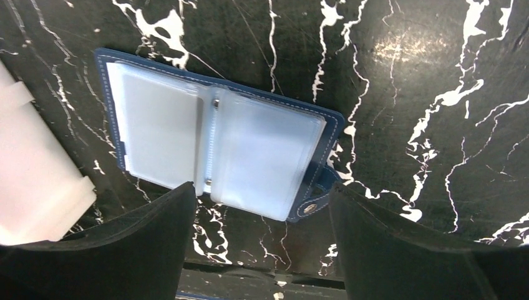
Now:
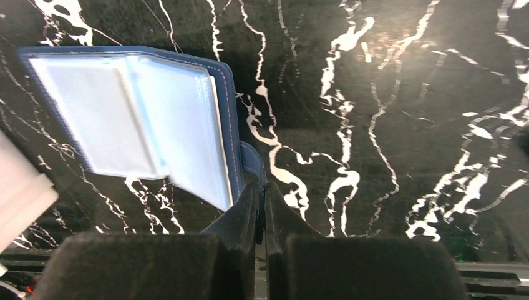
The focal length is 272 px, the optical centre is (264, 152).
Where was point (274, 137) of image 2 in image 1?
[348, 172]
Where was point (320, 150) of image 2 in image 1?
[391, 188]
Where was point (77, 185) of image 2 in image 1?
[127, 191]
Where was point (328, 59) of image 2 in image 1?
[427, 110]
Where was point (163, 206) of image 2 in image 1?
[213, 219]
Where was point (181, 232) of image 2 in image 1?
[224, 243]
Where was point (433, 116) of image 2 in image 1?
[515, 172]
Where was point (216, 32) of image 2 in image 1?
[321, 72]
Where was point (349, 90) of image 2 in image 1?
[438, 140]
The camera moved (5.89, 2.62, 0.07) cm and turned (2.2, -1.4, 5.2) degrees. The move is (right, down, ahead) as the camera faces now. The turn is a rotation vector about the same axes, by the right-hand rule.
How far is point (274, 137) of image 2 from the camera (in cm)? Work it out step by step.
In image 1: (348, 172)
Lens distortion: small
With the camera's turn undone = (348, 172) rotated by (-2.2, 1.4, -5.2) degrees = (358, 175)
Disparity in x = 358 - 274 = 84 px
Pixels from centre = 358 - 264 = 94 px
Depth = (focal length · move right - pixels from centre · move ahead) / disparity = (272 · 5.89 - 94 · 0.07) / 84 = (1602.08 - 6.58) / 84 = 1595.5 / 84 = 19.0 cm
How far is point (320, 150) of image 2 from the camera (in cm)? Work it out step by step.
In image 1: (391, 188)
Lens distortion: small
With the camera's turn undone = (391, 188) rotated by (-2.2, 1.4, -5.2) degrees = (403, 187)
Disparity in x = 403 - 320 = 83 px
Pixels from centre = 403 - 264 = 139 px
Depth = (focal length · move right - pixels from centre · move ahead) / disparity = (272 · 5.89 - 139 · 0.07) / 83 = (1602.08 - 9.73) / 83 = 1592.35 / 83 = 19.2 cm
